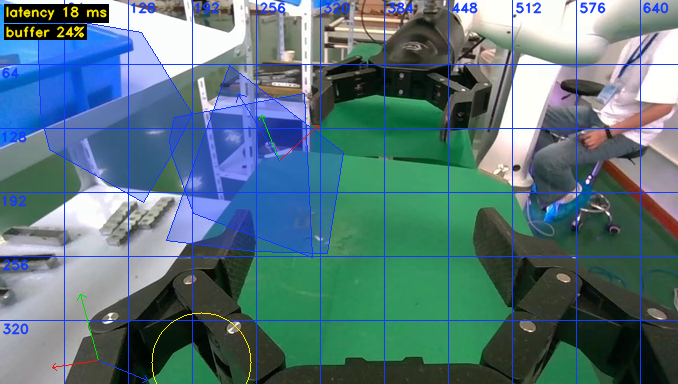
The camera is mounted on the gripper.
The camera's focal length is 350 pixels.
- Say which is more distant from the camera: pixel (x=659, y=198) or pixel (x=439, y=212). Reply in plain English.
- Of the pair pixel (x=659, y=198) and pixel (x=439, y=212), the one farther out is pixel (x=659, y=198).
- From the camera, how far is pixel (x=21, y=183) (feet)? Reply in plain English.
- The distance from the camera to pixel (x=21, y=183) is 7.1 ft.
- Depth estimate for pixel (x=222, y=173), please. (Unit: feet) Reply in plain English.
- By my estimate, pixel (x=222, y=173) is 5.1 ft from the camera.
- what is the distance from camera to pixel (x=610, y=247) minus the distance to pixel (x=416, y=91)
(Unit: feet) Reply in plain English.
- Compared with pixel (x=416, y=91), pixel (x=610, y=247) is farther from the lens by 5.4 ft.
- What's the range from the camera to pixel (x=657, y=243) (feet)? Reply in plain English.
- The estimated depth of pixel (x=657, y=243) from the camera is 6.6 ft.
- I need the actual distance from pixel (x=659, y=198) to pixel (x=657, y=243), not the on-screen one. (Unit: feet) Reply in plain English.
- Measured point to point, pixel (x=659, y=198) and pixel (x=657, y=243) are 1.3 ft apart.
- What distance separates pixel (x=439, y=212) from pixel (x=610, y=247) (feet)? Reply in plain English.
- The distance from pixel (x=439, y=212) to pixel (x=610, y=247) is 6.1 ft.
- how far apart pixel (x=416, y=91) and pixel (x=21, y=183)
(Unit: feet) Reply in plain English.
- Pixel (x=416, y=91) and pixel (x=21, y=183) sit about 9.1 ft from each other.
